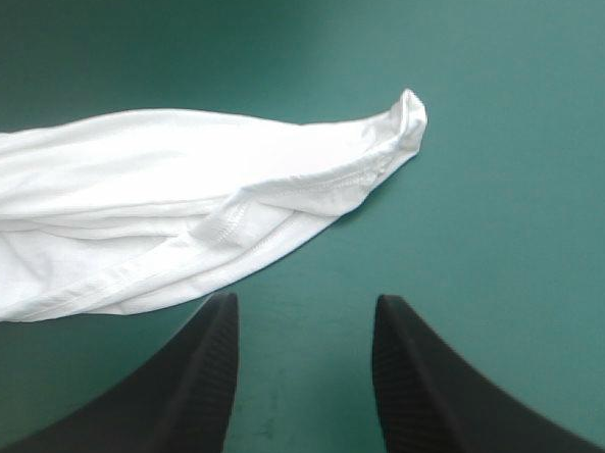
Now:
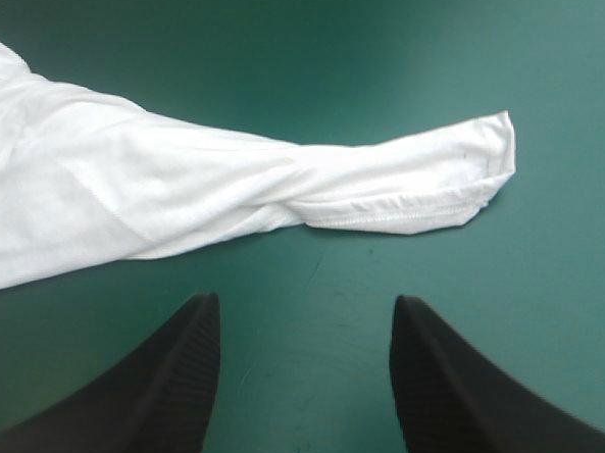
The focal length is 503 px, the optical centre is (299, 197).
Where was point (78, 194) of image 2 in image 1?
out of view
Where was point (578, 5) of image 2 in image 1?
out of view
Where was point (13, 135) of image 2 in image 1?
out of view
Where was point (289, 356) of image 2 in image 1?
hidden
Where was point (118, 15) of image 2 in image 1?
out of view
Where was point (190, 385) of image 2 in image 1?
on the gripper
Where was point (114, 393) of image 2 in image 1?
on the gripper
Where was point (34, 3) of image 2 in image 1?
out of view
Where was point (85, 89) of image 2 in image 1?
out of view
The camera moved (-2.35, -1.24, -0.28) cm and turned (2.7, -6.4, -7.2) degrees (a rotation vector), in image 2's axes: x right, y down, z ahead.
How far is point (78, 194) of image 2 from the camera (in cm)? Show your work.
Same point in image 1: out of view, so can't triangulate
Estimated depth ≈ 40.8 cm
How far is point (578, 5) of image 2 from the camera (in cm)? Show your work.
Same point in image 1: out of view, so can't triangulate
Estimated depth ≈ 41.0 cm
